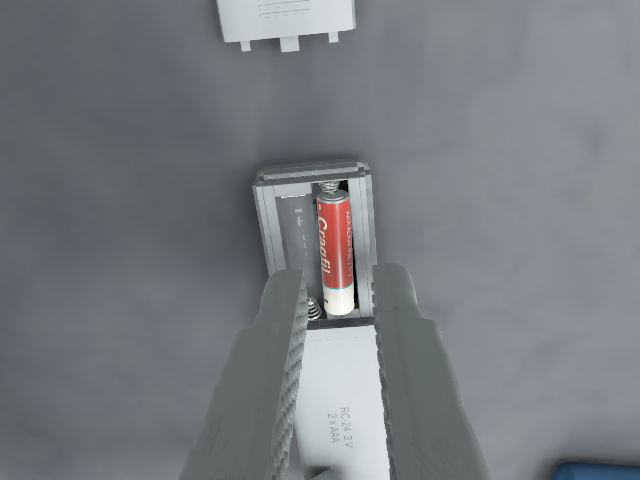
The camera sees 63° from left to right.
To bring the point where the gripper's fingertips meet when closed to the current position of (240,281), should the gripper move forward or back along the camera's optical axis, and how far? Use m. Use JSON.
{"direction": "forward", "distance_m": 0.030}

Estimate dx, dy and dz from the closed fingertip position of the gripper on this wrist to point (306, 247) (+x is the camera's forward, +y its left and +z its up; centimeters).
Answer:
(1.6, 1.1, 1.3)

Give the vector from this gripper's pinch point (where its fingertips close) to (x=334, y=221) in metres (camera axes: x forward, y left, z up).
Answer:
(-0.003, 0.002, 0.022)

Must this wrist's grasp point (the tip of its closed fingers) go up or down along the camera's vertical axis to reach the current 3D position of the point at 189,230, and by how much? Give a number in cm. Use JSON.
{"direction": "up", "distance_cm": 1.9}

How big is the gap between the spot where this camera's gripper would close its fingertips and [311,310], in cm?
2.3

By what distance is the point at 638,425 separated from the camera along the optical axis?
228 mm

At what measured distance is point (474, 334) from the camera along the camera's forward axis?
0.206m

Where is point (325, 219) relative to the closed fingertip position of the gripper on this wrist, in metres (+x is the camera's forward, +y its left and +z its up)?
(-0.002, 0.005, 0.022)

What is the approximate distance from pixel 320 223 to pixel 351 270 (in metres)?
0.021

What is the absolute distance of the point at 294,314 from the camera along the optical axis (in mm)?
137

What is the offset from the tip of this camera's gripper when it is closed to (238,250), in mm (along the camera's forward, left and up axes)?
(23, 36, 12)

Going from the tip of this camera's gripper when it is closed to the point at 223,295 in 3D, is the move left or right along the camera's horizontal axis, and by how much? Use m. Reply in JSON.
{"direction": "left", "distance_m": 0.043}

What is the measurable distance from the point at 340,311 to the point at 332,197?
0.042 m

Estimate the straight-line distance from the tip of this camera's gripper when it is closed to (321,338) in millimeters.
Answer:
27

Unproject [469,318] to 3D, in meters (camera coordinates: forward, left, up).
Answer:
(0.203, -0.058, -0.030)

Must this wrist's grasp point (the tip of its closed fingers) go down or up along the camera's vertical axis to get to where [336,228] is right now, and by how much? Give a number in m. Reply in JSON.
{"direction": "up", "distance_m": 0.020}

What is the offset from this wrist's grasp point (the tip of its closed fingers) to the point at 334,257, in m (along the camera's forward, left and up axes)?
(0.003, 0.002, 0.010)

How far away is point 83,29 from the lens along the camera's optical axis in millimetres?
155

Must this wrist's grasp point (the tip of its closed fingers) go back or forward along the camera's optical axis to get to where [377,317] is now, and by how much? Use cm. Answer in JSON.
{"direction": "back", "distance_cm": 2.7}
